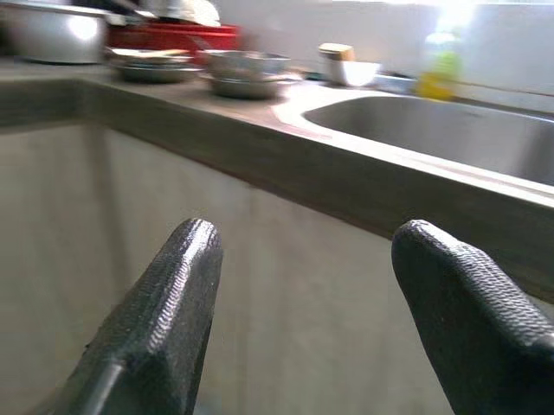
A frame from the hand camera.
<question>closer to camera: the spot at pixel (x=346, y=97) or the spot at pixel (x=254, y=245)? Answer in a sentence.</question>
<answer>That's the spot at pixel (x=254, y=245).</answer>
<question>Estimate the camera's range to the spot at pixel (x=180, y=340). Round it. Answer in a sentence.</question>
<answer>That's 6 centimeters.</answer>
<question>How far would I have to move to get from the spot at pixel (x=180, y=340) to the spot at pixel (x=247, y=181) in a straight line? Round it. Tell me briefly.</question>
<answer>Best guess: 44 centimeters.</answer>
